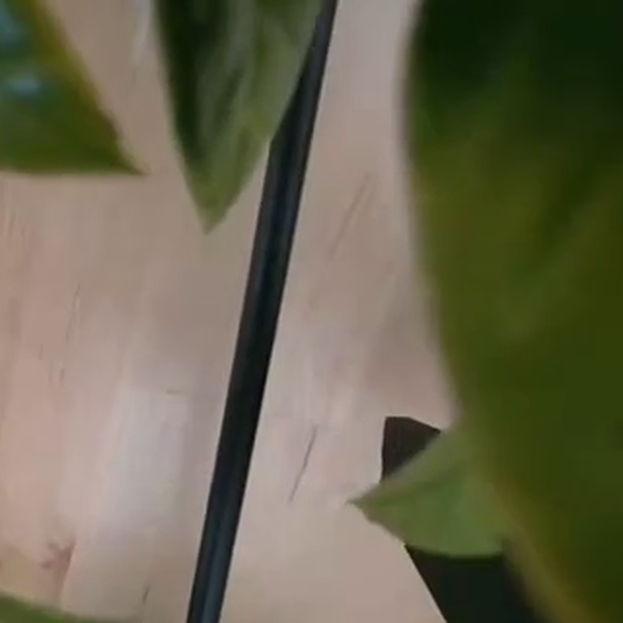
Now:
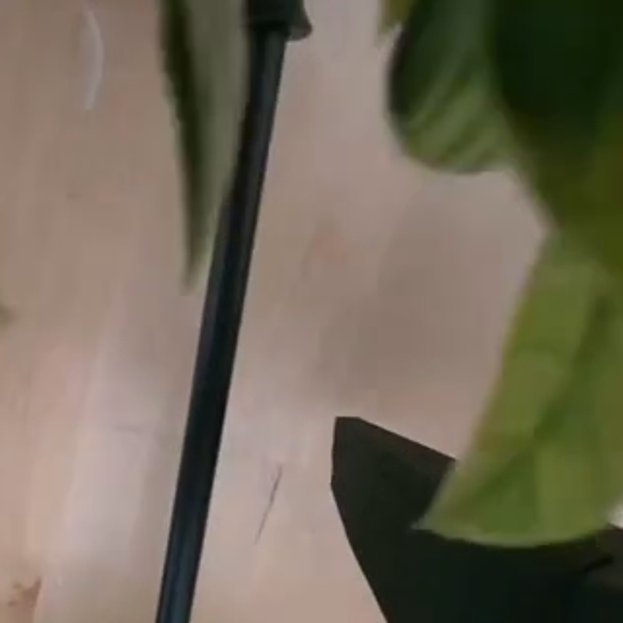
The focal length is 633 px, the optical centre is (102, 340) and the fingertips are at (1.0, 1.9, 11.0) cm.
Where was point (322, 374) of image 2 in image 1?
[358, 339]
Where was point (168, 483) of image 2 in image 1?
[207, 451]
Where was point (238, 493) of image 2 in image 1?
[272, 456]
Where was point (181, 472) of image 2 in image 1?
[220, 448]
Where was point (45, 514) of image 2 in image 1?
[81, 475]
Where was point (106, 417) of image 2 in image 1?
[143, 379]
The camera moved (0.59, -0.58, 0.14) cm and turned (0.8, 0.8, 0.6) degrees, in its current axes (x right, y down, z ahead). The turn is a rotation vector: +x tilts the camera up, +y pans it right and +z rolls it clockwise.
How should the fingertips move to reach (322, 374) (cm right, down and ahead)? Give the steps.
In image 1: (358, 339)
Lens distortion: small
Corrected for the turn = (358, 339) rotated by (-0.8, -0.8, -0.6) degrees = (348, 345)
Parallax in y = 345 - 374 = -29 px
Pixels from centre = 345 - 340 = 5 px
Depth = (focal length * move down - pixels from centre * move ahead) / parallax = (633 * (-0.58) - 5 * 0.14) / (-29) = (-367.14 - 0.7) / (-29) = -367.84 / (-29) = 12.7 cm
Right of the camera = (x - centre x) * depth / focal length = (322 - 102) * 12.7 / 633 = 4.4 cm
Down from the camera = (y - centre y) * depth / focal length = (374 - 340) * 12.7 / 633 = 0.7 cm
Offset = (right, down, depth) - fingertips = (4.4, 0.7, 12.7) - (1.0, 1.9, 11.0) = (3.4, -1.2, 1.7) cm
Between the fingers? no
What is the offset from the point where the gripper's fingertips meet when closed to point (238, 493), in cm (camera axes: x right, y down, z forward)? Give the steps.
In image 1: (272, 456)
Lens distortion: small
Corrected for the turn = (272, 456) rotated by (-0.8, -0.8, -0.6) degrees = (264, 463)
Parallax in y = 463 - 493 = -30 px
Pixels from centre = 463 - 340 = 123 px
Depth = (focal length * move down - pixels from centre * move ahead) / parallax = (633 * (-0.58) - 123 * 0.14) / (-30) = (-367.14 - 17.22) / (-30) = -384.36 / (-30) = 12.8 cm
Right of the camera = (x - centre x) * depth / focal length = (238 - 102) * 12.8 / 633 = 2.8 cm
Down from the camera = (y - centre y) * depth / focal length = (493 - 340) * 12.8 / 633 = 3.1 cm
Offset = (right, down, depth) - fingertips = (2.8, 3.1, 12.8) - (1.0, 1.9, 11.0) = (1.8, 1.2, 1.8) cm
Between the fingers? maybe
